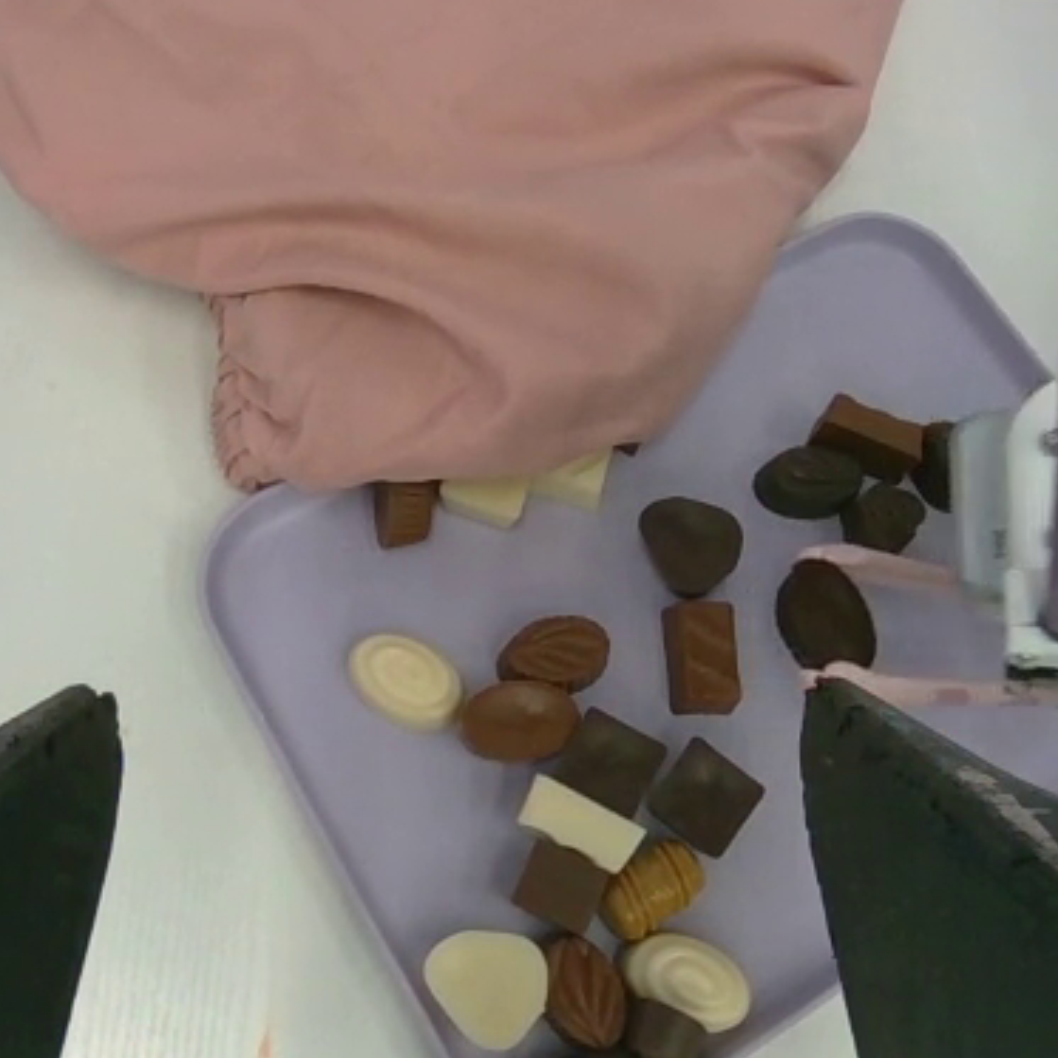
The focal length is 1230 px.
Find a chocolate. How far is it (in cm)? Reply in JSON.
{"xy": [690, 531], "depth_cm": 39.3}
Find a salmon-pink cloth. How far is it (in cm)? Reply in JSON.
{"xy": [441, 106], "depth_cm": 41.6}
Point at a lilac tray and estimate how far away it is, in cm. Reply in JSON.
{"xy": [875, 321], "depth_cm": 45.4}
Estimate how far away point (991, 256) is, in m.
0.475
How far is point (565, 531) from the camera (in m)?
0.410
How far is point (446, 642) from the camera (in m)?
0.392
